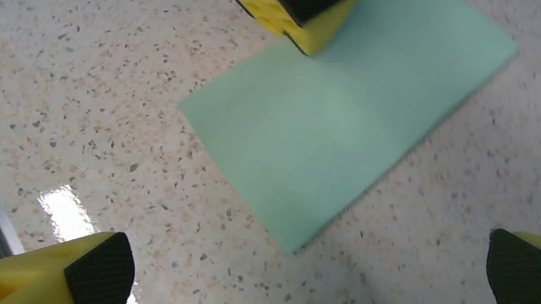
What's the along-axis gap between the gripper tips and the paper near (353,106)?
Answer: 13.9 cm
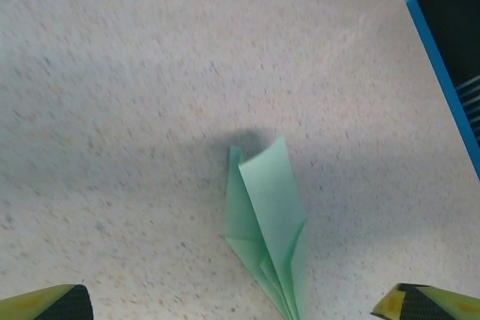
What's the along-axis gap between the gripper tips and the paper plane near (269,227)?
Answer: 24.0 cm
